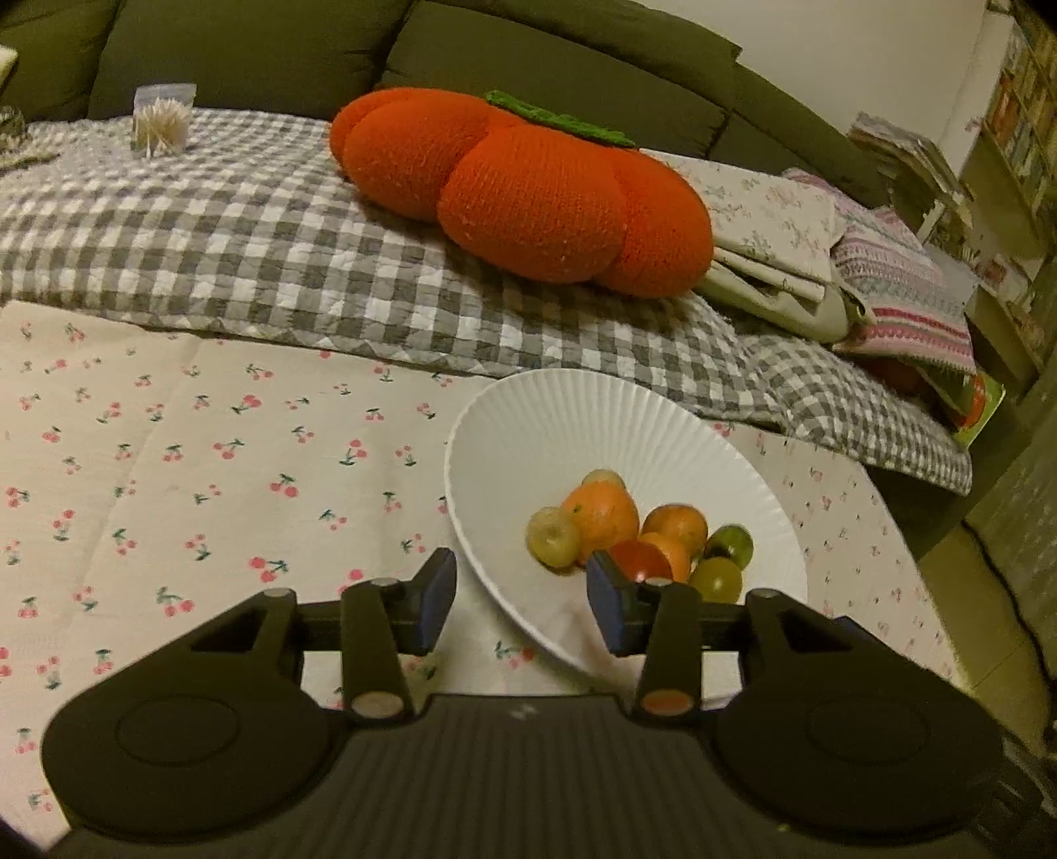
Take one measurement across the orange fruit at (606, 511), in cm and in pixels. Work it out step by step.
True size ≈ 3.1 cm
Opposite edges: (576, 527), (632, 499)
Size in the image = √((632 - 576)² + (527 - 499)²) = 63 px
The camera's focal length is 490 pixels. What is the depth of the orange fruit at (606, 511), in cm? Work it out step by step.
Distance = focal length · true size / size in the image = 490 · 3.1 / 63 = 24.1 cm
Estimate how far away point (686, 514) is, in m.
0.255
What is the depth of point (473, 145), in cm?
28.8
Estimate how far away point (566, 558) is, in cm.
22.0
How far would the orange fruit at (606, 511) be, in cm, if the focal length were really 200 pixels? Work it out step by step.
Distance = focal length · true size / size in the image = 200 · 3.1 / 63 = 9.8 cm
